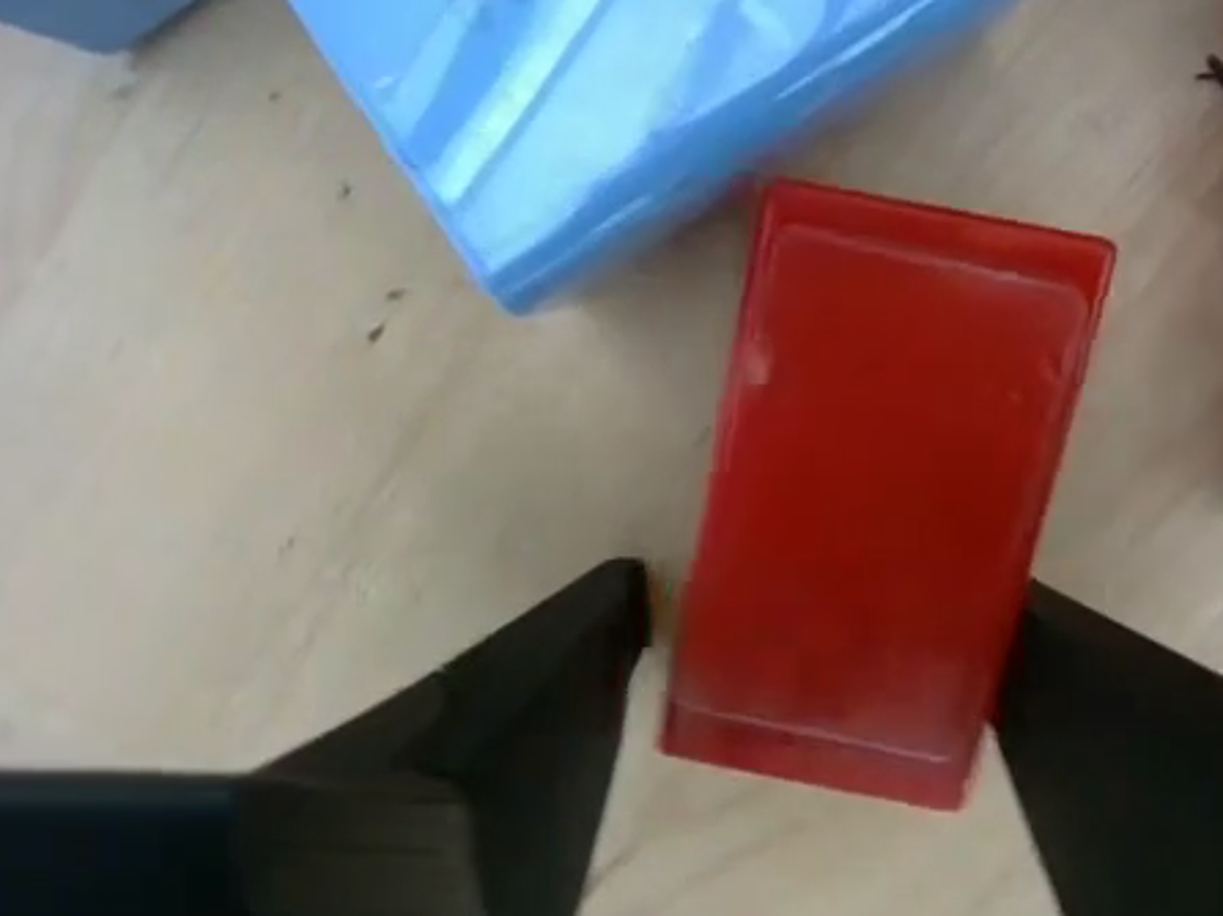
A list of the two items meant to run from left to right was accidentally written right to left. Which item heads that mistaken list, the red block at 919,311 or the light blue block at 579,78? The red block.
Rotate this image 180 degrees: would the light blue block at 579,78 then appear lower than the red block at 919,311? Yes.
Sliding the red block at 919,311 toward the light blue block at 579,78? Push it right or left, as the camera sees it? Left.
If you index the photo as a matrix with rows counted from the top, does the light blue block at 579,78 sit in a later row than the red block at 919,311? No.
